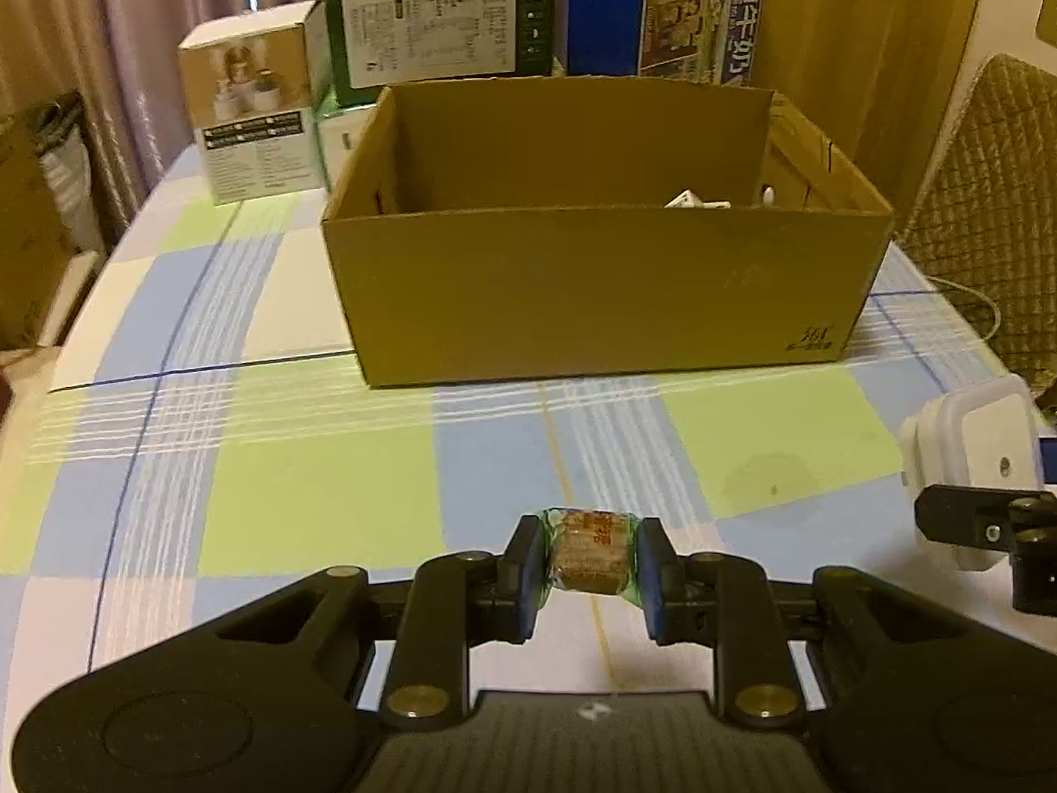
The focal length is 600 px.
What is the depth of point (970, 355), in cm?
43.9
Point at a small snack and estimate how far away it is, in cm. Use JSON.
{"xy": [589, 543], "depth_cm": 14.9}
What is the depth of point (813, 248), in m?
0.331
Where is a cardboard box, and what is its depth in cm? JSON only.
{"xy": [257, 72], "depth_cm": 42.7}
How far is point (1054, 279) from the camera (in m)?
0.684
